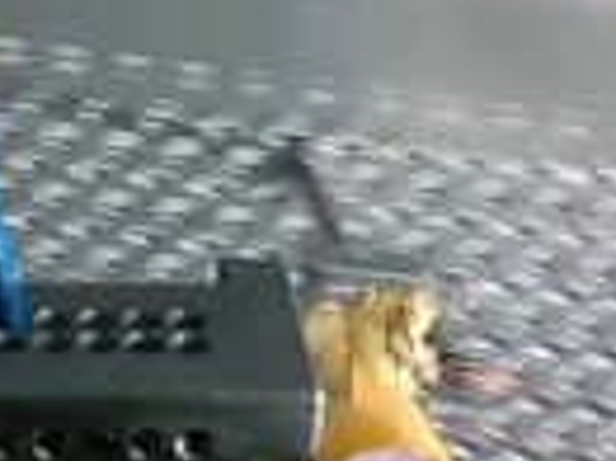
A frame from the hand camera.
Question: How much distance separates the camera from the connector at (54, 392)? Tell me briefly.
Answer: Roughly 110 mm from the viewpoint.

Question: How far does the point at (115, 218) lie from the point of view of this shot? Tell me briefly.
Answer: About 462 mm from the camera.

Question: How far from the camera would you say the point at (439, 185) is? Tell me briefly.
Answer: Around 472 mm.

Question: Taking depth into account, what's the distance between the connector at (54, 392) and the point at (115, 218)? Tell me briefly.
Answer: It comes to 355 mm.

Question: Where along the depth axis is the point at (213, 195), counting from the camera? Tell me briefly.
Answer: The depth is 463 mm.

